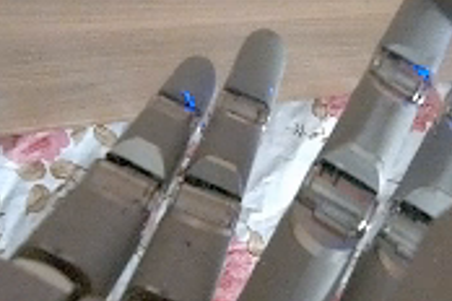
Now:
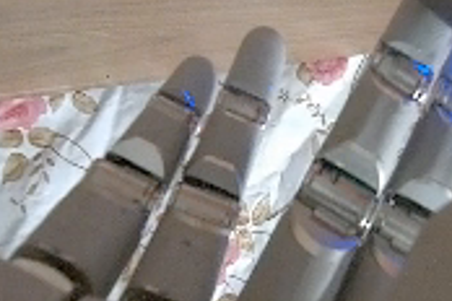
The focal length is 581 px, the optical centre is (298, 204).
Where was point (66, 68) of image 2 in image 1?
[90, 104]
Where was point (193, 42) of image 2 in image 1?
hidden
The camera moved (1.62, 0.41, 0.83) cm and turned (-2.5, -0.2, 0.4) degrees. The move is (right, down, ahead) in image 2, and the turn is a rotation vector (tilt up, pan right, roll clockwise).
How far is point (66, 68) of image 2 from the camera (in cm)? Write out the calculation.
Match in image 1: (90, 104)
Lens distortion: small, but non-square pixels can throw off triangulation
Depth by eye ≈ 44.8 cm
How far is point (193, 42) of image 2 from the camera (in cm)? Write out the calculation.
Match in image 1: hidden, so can't triangulate
Depth by eye ≈ 45.6 cm
